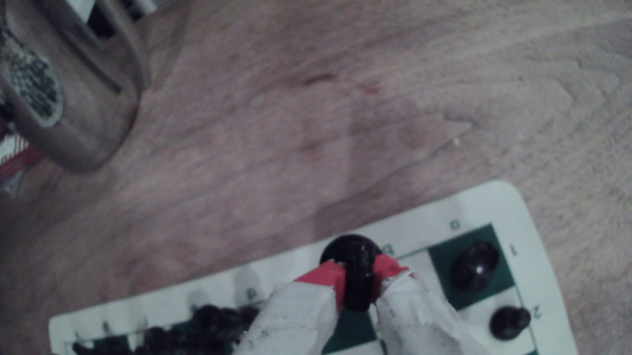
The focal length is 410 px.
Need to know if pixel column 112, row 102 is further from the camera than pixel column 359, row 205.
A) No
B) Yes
B)
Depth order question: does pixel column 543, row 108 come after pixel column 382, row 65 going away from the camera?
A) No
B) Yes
A)
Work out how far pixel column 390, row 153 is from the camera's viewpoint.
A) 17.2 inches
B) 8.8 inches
B)
